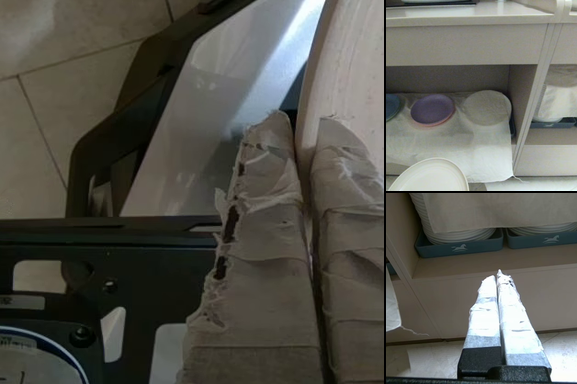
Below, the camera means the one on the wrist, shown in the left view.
Operator: I'd like the distance from the camera to the spot at pixel <35, 209>.
Robot: About 0.756 m.
Operator: distance from camera to the spot at pixel <230, 124>?
Robot: That's 0.473 m.
Operator: Depth reading at the spot at pixel <201, 143>?
Robot: Approximately 0.480 m.
Operator: The spot at pixel <280, 85> is how far from the camera?
Robot: 0.462 m from the camera.
Operator: Measure how far the spot at pixel <43, 13> and the spot at pixel <201, 143> are from each other.
Robot: Estimated: 0.274 m.
Operator: Quick one: depth of the spot at pixel <43, 13>?
Robot: Close to 0.642 m.
